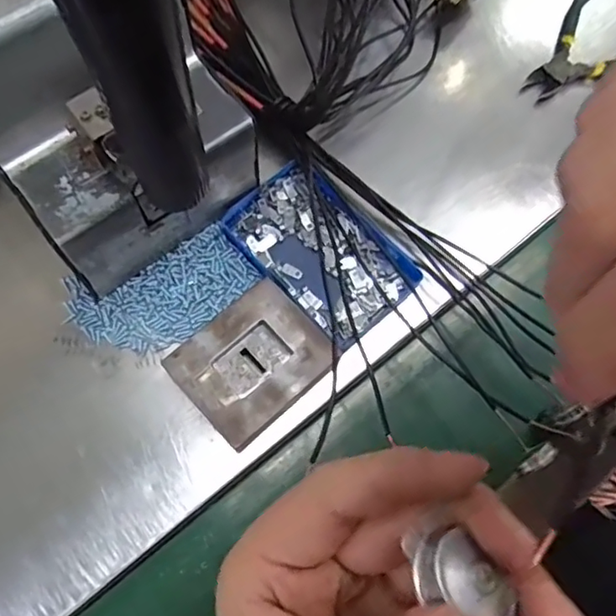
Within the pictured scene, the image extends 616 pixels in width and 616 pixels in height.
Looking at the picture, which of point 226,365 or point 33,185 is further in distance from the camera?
point 226,365

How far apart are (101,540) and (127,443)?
0.053 m

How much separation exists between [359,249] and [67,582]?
0.252 meters

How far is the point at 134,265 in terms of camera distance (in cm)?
33.4

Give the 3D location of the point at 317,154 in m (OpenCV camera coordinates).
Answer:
(0.006, -0.098, 0.373)

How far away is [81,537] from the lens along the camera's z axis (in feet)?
1.005

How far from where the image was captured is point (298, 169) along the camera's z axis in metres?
0.372

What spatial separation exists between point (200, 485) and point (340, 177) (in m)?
0.206

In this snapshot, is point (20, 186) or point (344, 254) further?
point (344, 254)

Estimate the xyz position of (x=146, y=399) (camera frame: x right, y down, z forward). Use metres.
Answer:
(-0.094, 0.053, 0.330)

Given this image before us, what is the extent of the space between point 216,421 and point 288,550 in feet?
0.504

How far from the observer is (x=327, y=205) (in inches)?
14.53

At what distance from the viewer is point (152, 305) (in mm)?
349

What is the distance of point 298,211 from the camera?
1.215 feet

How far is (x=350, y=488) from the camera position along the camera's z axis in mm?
152

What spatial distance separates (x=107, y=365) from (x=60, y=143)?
0.125m

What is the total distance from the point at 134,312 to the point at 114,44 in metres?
0.189

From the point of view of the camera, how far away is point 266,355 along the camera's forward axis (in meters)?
0.328

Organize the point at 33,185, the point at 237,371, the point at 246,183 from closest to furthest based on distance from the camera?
the point at 33,185, the point at 237,371, the point at 246,183

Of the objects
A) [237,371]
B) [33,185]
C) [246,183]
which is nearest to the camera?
[33,185]

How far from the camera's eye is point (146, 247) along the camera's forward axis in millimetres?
332

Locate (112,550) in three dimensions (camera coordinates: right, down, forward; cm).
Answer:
(-10.6, 13.1, 30.5)
